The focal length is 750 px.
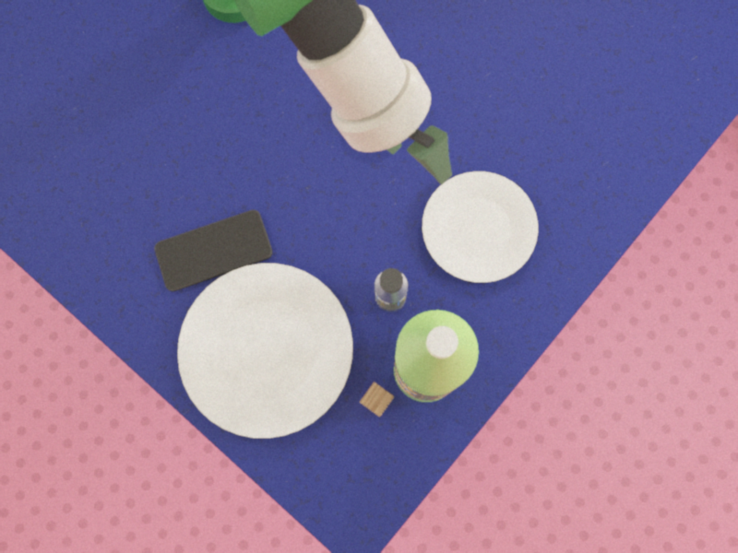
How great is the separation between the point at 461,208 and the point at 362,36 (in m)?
0.533

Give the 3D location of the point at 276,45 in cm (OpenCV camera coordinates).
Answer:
(-14.1, -35.2, 114.4)

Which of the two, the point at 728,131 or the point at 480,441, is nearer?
the point at 480,441

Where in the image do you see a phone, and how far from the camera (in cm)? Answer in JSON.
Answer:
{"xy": [213, 250], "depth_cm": 107.0}

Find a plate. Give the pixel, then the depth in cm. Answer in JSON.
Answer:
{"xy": [480, 227], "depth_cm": 107.3}

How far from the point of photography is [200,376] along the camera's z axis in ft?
3.373

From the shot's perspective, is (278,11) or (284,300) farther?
(284,300)

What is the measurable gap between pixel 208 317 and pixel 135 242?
0.160 metres

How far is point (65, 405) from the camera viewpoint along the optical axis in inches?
69.93

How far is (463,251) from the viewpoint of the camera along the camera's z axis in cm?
106.6

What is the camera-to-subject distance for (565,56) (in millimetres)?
1130

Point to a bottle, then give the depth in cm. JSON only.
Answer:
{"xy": [434, 355], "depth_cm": 73.3}

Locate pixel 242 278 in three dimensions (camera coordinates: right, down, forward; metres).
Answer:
(-0.178, 0.003, 1.053)

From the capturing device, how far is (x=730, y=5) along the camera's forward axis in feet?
3.745

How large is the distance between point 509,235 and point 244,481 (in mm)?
979

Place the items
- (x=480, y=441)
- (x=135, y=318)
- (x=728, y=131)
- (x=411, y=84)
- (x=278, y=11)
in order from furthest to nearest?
(x=728, y=131) → (x=480, y=441) → (x=135, y=318) → (x=411, y=84) → (x=278, y=11)

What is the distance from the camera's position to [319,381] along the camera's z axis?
3.365ft

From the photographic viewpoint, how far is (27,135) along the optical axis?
1.122 meters

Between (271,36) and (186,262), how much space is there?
0.372m

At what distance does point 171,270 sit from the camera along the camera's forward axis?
3.493 ft
